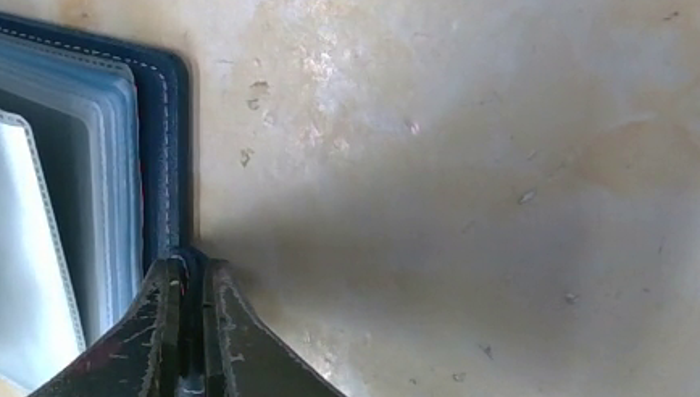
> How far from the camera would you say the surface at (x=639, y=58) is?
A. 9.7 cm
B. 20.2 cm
A.
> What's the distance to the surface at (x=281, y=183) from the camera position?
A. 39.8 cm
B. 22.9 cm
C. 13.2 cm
C.
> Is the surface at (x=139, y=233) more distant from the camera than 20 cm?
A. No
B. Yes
A.
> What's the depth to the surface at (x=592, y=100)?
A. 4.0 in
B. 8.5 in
A.
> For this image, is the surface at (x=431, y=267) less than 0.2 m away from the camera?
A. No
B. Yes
B.
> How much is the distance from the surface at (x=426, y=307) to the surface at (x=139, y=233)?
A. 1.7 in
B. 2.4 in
B.
